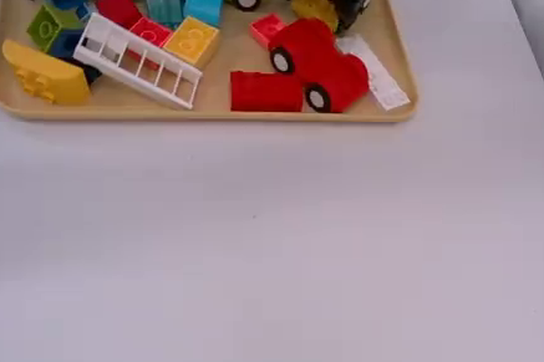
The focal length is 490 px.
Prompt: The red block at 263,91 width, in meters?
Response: 0.034 meters

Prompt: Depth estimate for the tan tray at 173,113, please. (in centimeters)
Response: 41.4 centimeters

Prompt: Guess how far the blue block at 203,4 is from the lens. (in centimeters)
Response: 45.1 centimeters

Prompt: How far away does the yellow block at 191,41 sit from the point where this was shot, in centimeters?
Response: 43.4 centimeters

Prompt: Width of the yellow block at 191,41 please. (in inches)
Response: 1.4 inches

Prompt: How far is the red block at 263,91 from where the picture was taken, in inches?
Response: 17.0 inches

